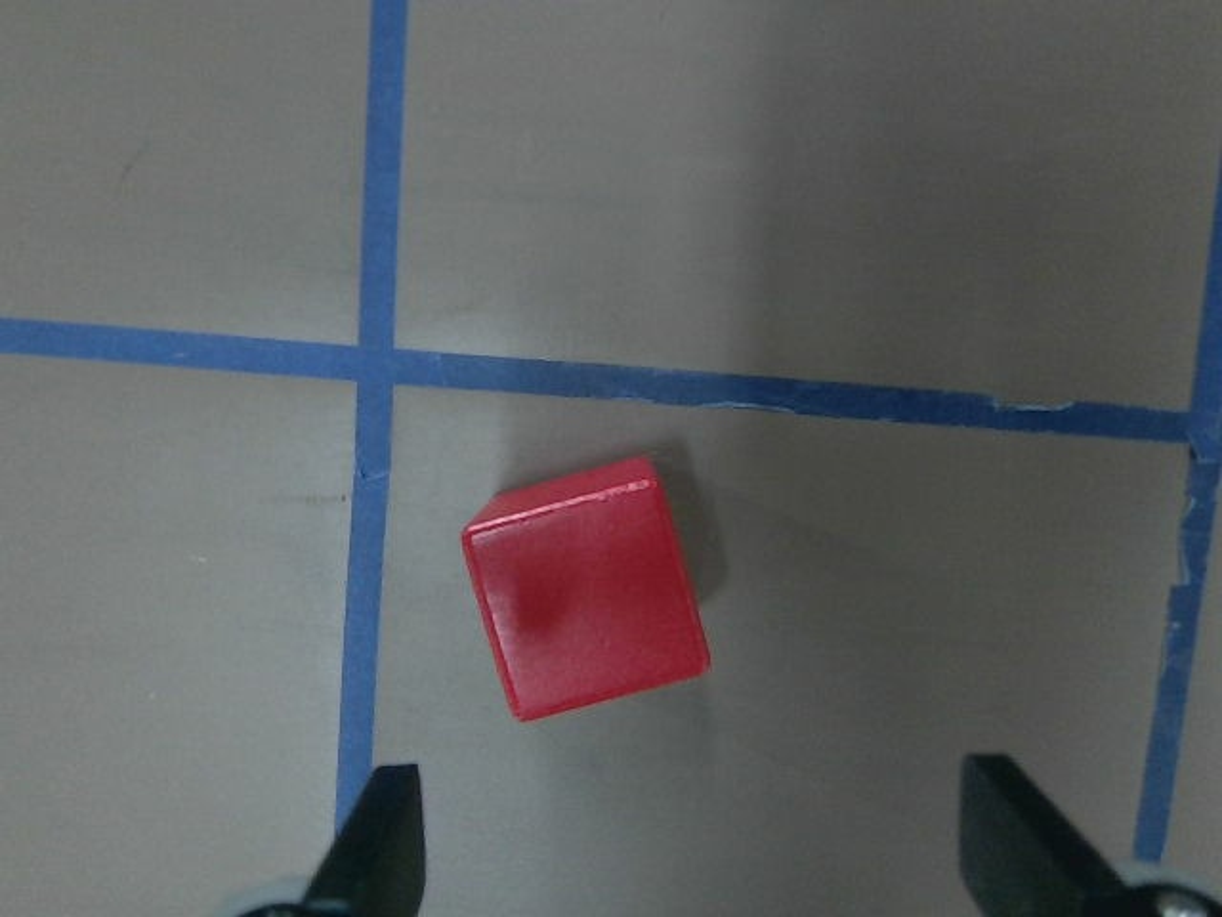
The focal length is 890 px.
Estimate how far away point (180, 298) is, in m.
0.24
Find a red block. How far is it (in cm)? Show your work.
Pixel: (575, 562)
Edges: (483, 616), (682, 561)
Size in the image = √((682 - 483)² + (616 - 561)²) = 206 px
Real size ≈ 4.8 cm
Depth = focal length × real size / size in the image = 890 × 4.8 / 206 = 20.7 cm
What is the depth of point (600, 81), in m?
0.24
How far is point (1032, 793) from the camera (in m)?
0.13
